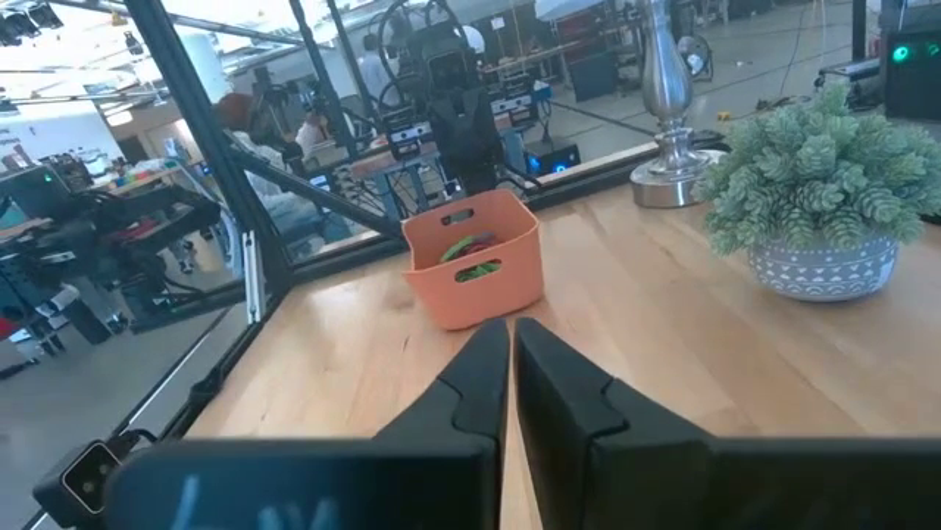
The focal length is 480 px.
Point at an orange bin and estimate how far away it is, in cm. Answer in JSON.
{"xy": [462, 302], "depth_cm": 46.8}
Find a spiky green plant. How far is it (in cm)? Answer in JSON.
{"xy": [828, 174], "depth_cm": 30.1}
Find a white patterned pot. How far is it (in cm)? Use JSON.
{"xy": [818, 273], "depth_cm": 33.3}
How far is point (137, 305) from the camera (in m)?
0.91
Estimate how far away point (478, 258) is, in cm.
44.4
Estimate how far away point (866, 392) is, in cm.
27.8
